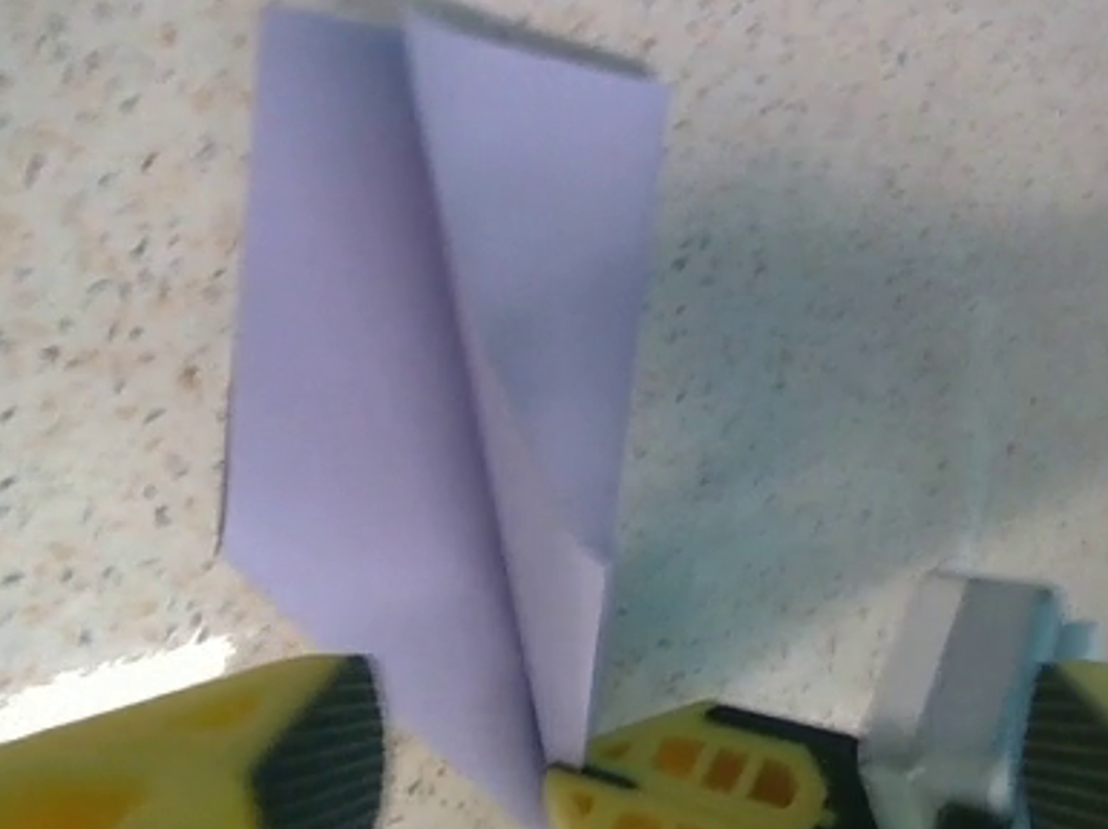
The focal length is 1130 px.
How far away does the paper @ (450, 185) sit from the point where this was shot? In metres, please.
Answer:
About 0.229 m from the camera.
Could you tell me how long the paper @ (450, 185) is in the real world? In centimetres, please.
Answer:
close to 14.6 cm
